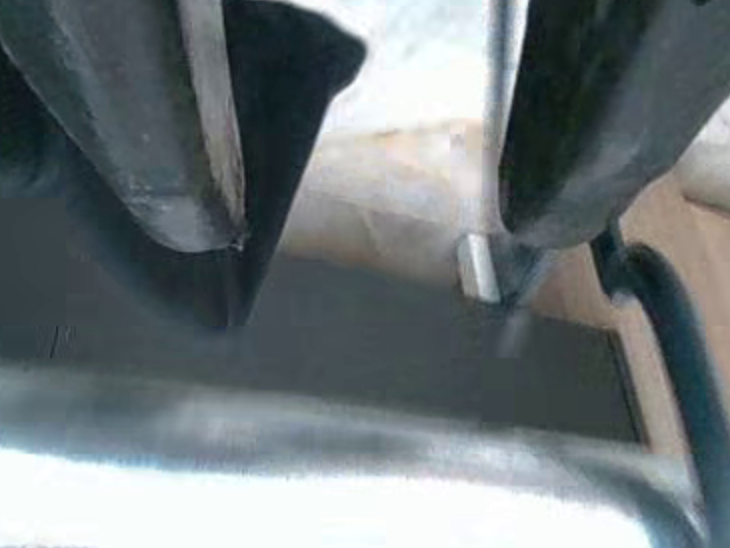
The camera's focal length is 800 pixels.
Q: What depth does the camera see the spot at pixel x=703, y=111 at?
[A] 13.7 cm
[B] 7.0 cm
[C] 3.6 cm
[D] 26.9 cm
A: [B]
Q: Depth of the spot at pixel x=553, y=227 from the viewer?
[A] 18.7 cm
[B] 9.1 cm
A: [B]
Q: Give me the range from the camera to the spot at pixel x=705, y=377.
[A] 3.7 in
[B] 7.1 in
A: [A]
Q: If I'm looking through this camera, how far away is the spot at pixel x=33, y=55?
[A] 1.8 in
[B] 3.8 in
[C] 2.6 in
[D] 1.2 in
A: [C]
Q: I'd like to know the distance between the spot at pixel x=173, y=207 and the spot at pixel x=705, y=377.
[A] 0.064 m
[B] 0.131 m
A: [A]
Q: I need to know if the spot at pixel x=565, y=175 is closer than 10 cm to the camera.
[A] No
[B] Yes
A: [B]
